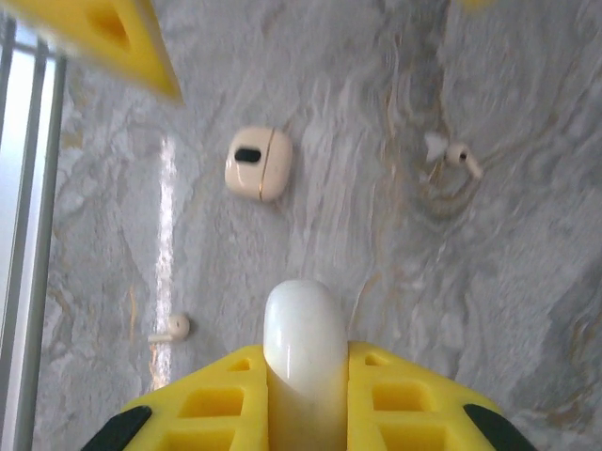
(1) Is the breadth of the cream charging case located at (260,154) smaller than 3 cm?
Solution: no
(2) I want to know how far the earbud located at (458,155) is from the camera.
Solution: 25.6 cm
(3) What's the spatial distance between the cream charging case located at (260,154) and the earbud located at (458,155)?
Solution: 13.8 cm
